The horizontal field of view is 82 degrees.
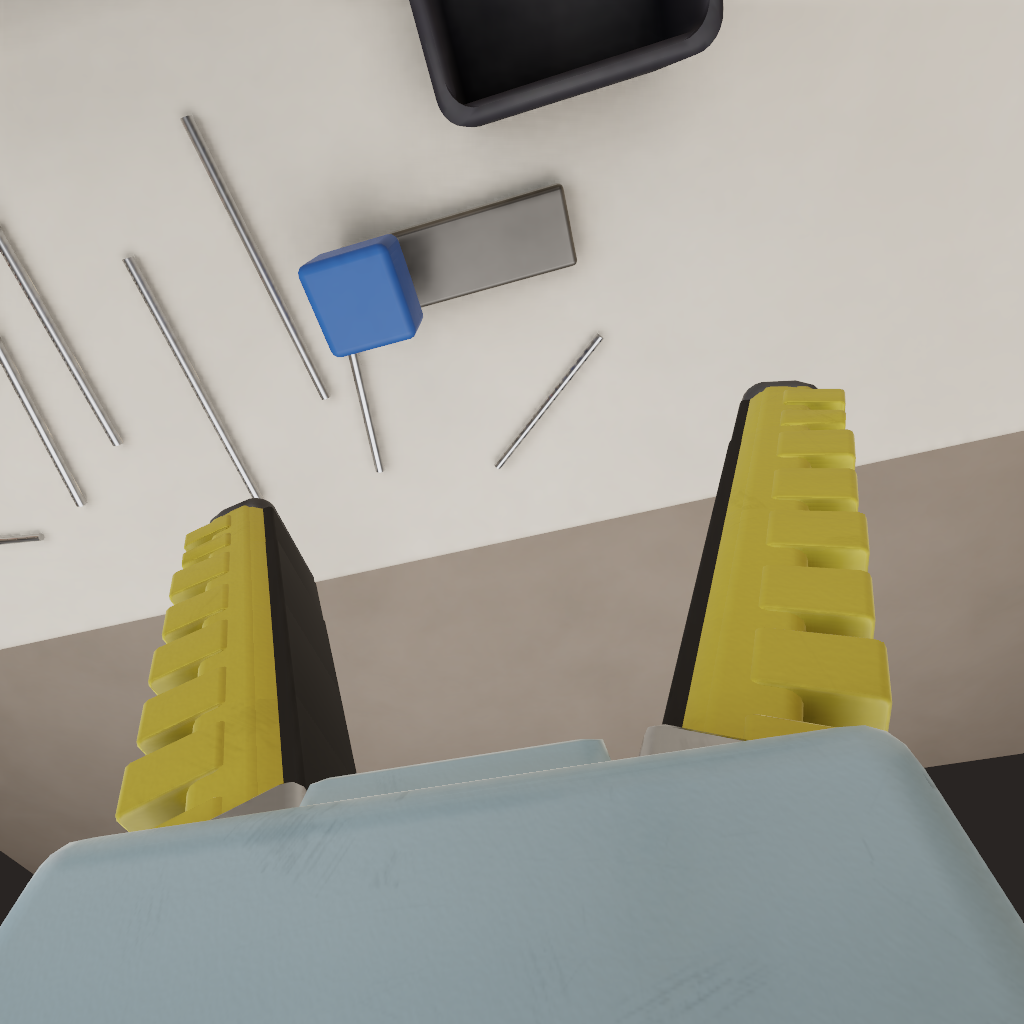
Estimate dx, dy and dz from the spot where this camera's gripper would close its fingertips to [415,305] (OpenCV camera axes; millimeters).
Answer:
(-53, -112, 191)

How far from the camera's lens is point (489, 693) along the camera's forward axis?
1690 millimetres

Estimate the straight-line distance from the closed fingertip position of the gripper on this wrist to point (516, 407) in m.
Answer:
0.288

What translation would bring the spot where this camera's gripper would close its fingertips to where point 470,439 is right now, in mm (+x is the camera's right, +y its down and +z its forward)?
(-29, -49, 293)

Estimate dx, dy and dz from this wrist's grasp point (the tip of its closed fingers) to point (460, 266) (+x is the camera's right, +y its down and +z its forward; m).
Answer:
(-0.030, -0.144, 0.215)

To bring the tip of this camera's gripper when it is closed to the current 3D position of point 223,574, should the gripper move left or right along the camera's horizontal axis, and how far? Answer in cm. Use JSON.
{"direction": "left", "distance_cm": 5.4}

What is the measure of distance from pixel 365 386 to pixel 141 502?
21.3cm

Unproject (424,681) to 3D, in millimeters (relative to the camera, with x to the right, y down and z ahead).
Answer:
(-247, 478, 1662)

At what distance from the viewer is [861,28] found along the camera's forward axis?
30.6 centimetres

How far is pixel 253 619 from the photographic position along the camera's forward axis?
0.099 m

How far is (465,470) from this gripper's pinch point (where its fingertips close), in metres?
0.310

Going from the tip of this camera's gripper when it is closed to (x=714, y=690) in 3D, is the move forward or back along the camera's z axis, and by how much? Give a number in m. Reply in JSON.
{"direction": "back", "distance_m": 0.075}

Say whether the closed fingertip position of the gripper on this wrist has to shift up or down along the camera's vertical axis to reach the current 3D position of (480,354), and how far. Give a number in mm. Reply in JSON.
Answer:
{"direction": "up", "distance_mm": 103}

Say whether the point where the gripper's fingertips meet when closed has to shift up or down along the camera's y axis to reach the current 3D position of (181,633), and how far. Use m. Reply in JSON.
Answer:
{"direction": "down", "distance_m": 0.025}

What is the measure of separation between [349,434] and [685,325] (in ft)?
0.808

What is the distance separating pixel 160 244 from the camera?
36.1cm

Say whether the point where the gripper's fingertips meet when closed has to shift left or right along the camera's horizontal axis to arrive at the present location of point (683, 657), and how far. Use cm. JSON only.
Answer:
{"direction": "right", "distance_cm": 2.2}

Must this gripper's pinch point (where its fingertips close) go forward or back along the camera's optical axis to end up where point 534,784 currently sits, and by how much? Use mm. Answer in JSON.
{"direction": "back", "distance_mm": 91}

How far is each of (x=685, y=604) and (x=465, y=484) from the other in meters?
1.184

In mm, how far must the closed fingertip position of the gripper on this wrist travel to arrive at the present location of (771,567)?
73
